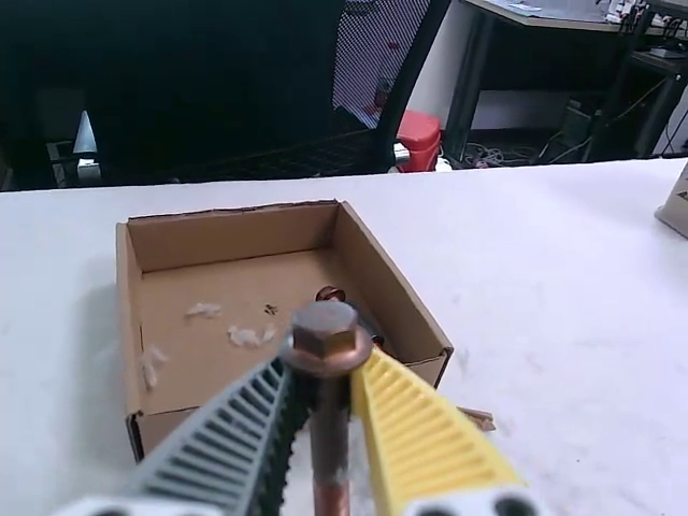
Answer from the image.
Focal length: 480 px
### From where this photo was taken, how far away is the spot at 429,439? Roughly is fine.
0.09 meters.

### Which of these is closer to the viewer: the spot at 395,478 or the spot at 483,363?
The spot at 395,478.

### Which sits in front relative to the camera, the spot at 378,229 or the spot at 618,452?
The spot at 618,452.

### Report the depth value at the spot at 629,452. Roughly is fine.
0.25 meters.

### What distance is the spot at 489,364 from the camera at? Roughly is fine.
0.29 meters.

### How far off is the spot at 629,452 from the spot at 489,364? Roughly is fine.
0.08 meters.

